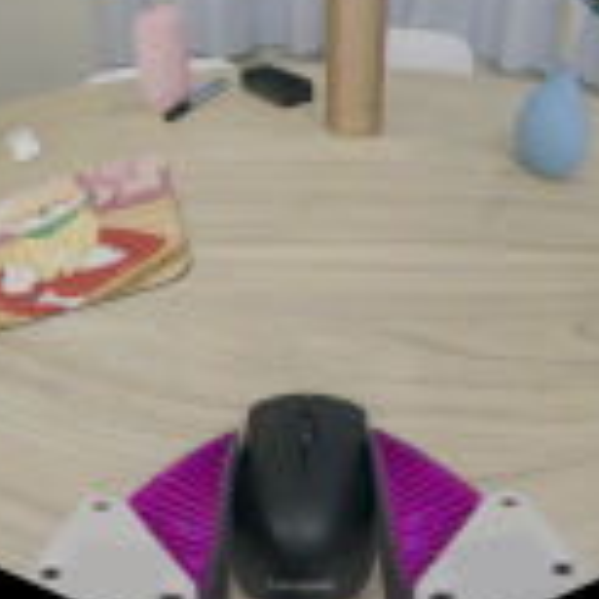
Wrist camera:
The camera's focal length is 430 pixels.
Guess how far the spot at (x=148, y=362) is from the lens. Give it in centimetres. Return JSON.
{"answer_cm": 23.8}

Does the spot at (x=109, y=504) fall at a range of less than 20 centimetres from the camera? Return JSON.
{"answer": true}

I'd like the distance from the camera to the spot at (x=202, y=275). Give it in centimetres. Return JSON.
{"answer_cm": 29.1}

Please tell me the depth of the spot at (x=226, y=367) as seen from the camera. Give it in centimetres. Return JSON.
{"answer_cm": 23.7}

